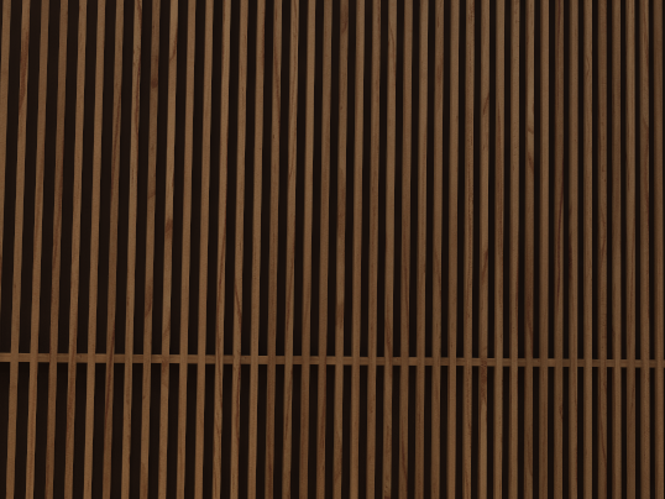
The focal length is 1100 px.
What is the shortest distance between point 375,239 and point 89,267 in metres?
1.29

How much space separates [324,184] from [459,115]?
2.56ft

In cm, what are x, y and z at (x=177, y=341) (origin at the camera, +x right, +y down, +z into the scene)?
(-69, 41, 487)

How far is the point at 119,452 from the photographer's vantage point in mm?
4765

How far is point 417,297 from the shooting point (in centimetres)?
514

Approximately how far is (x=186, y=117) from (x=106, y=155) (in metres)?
0.38

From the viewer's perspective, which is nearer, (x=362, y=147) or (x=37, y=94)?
(x=37, y=94)

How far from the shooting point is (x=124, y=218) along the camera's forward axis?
4.85 meters

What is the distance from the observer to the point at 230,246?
16.3 ft

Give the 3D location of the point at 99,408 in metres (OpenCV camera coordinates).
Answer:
(-1.01, 0.69, 4.76)

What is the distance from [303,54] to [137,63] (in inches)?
30.3

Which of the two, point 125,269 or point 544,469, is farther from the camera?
point 544,469

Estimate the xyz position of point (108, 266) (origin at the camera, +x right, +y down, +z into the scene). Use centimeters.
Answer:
(-98, 7, 482)

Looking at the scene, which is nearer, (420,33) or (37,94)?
(37,94)

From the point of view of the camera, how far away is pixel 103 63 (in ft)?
15.9

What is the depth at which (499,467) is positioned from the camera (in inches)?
203

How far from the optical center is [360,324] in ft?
16.7

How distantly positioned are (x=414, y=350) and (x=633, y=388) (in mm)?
1140

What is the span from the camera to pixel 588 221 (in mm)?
5372

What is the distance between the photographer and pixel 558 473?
5.22m

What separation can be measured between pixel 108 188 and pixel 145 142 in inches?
10.4
